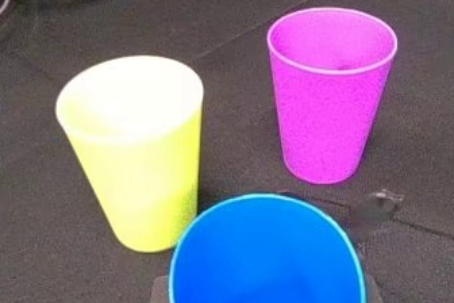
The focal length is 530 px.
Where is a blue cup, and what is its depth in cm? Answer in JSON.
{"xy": [265, 286], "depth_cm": 18.7}
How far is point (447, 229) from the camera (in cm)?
27.2
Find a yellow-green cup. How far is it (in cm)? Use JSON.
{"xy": [133, 150], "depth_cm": 21.2}
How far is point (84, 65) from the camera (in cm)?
40.5
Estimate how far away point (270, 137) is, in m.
0.334
